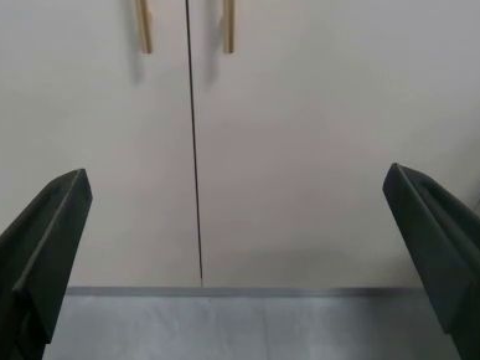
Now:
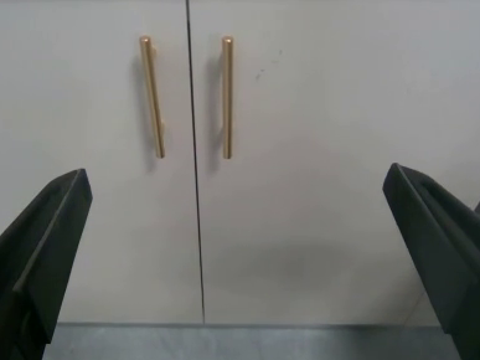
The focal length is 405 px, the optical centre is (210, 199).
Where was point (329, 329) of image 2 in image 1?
[340, 296]
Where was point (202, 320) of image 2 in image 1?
[200, 284]
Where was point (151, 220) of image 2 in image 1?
[140, 150]
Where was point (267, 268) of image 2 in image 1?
[273, 215]
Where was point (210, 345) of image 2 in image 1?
[209, 316]
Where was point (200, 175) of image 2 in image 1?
[195, 87]
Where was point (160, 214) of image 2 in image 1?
[150, 141]
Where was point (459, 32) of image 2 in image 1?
out of view
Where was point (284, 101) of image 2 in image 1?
out of view
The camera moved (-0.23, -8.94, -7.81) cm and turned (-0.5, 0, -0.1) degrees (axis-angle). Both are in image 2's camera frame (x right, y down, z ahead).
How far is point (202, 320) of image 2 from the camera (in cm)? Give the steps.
In image 1: (200, 284)
Lens distortion: small
Corrected for the turn = (200, 284) rotated by (0.5, 0, 0.1) degrees = (200, 280)
Shift in y = 280 - 320 = -40 px
Pixels from centre = 280 - 199 = 81 px
Depth = (focal length * move down - pixels from centre * move ahead) / shift = (405 * (-8.94) - 81 * (-7.81)) / (-40) = (-3620.7 - (-632.61)) / (-40) = -2988.09 / (-40) = 74.7 cm
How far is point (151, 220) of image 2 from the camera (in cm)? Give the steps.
In image 1: (140, 150)
Lens distortion: small
Corrected for the turn = (140, 150) rotated by (0.5, 0, 0.1) degrees = (140, 146)
Shift in y = 146 - 220 = -74 px
Pixels from centre = 146 - 199 = -53 px
Depth = (focal length * move down - pixels from centre * move ahead) / shift = (405 * (-8.94) - (-53) * (-7.81)) / (-74) = (-3620.7 - 413.93) / (-74) = -4034.63 / (-74) = 54.5 cm
